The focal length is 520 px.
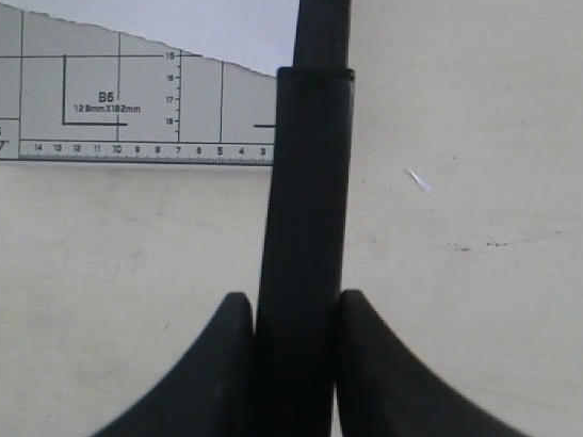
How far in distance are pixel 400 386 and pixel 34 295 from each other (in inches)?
10.95

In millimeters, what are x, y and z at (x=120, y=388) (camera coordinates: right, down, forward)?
(-94, 94, 298)

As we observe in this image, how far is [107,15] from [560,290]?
0.837 ft

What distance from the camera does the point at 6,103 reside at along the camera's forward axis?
259 mm

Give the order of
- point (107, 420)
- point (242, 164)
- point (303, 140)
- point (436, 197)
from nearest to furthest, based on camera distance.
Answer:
1. point (303, 140)
2. point (242, 164)
3. point (436, 197)
4. point (107, 420)

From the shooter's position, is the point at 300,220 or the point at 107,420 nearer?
the point at 300,220

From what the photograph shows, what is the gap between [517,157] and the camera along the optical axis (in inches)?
10.16

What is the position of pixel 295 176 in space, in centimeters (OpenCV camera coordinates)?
(0.1, -0.8, 9.7)

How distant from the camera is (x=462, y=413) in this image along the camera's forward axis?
0.228ft

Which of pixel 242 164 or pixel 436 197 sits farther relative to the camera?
pixel 436 197

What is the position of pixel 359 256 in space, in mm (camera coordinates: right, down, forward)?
(35, 19, 273)

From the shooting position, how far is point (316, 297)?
99mm

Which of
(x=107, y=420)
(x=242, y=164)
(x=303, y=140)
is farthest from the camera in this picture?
(x=107, y=420)

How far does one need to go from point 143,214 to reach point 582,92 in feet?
0.76

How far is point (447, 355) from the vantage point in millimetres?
269

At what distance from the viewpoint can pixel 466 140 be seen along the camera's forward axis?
0.26 meters

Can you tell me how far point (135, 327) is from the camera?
0.29 meters

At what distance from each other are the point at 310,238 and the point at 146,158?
17.0 centimetres

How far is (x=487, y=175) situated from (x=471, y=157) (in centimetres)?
1.2

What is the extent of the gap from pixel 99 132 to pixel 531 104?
21.0 centimetres

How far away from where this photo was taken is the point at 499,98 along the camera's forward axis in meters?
0.26

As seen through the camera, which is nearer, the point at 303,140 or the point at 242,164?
the point at 303,140

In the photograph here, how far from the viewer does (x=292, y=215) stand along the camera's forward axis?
0.10m
